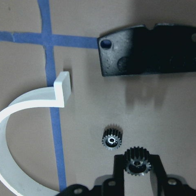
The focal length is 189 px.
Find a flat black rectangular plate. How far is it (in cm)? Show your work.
Position in the image: (151, 50)
Opposite edges: (151, 29), (153, 73)
Apparent size = √((153 - 151)² + (73 - 29)²) = 44 px
Real size ≈ 3.6 cm
Depth = focal length · real size / apparent size = 189 · 3.6 / 44 = 15.5 cm
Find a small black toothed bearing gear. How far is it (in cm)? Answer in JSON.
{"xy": [137, 165], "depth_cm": 15.1}
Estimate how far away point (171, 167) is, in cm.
22.5
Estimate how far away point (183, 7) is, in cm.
15.1
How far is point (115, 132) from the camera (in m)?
0.20
